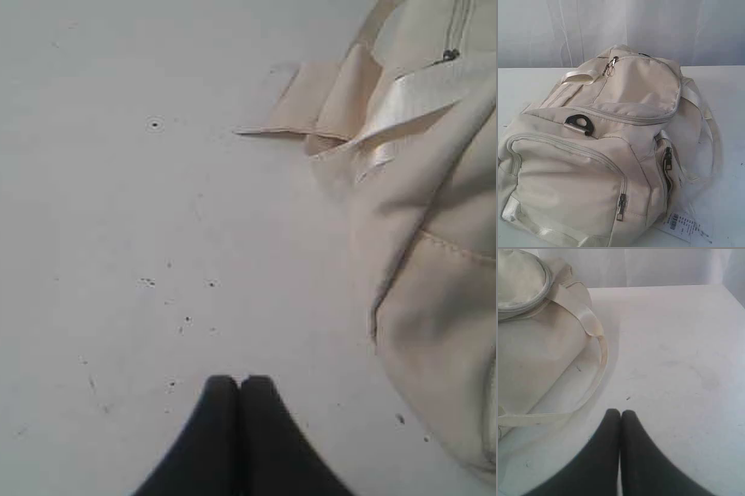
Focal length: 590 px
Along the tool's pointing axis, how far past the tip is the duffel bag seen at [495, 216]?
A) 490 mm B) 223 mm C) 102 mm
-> C
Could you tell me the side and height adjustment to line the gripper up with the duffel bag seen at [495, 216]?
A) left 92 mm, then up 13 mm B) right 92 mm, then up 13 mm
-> B
